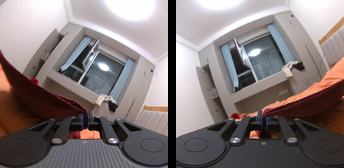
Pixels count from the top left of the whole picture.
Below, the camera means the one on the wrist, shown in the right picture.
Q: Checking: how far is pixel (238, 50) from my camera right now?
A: 2282 millimeters
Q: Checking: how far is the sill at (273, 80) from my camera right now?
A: 2070 millimeters
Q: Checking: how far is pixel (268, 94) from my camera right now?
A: 2595 millimeters
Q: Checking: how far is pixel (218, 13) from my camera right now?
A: 1667 millimeters
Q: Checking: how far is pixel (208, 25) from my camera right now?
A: 1894 millimeters
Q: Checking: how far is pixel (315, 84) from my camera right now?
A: 805 millimeters
